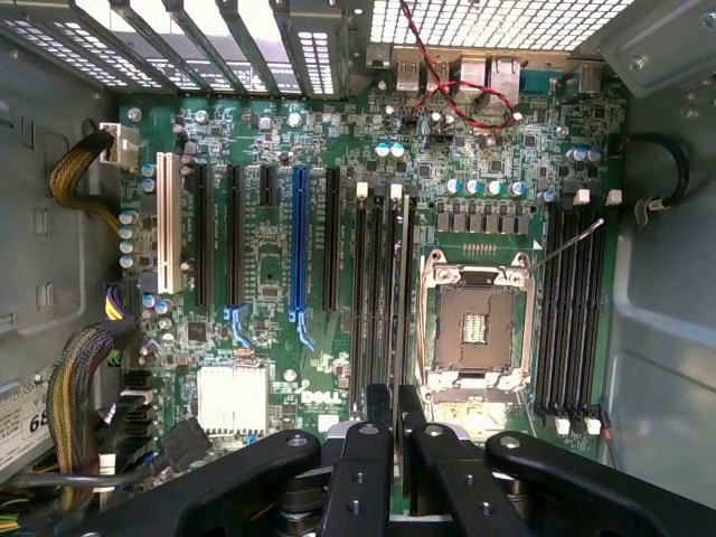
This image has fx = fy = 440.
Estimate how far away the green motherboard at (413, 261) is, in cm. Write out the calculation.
Actual span ≈ 31.5 cm
Edge pixels: (126, 257), (613, 264)
Apparent span = √((613 − 126)² + (264 − 257)²) = 487 px
Distance from the camera = focal length × actual span / apparent span = 440 × 31.5 / 487 = 28.5 cm
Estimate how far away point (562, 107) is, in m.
0.279
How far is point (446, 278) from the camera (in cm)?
28.4
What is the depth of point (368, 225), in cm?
28.3
